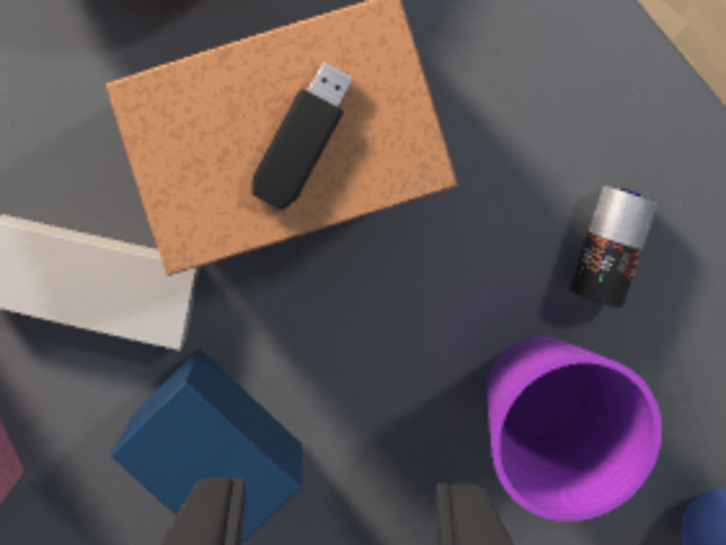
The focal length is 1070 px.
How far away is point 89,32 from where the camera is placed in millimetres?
461

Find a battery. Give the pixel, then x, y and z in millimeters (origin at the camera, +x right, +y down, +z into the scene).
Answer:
(613, 246), at (110, -11, 462)

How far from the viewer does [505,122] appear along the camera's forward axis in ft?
1.563

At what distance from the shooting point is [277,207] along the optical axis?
15.04 inches

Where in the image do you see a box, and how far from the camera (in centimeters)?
(238, 112), 38.3 centimeters

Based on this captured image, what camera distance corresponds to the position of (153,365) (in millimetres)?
488

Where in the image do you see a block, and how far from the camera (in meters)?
(210, 442), 0.435 meters

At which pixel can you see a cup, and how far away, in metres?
[569, 430], 0.490 metres

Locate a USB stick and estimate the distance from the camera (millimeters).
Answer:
[300,138], 377 millimeters
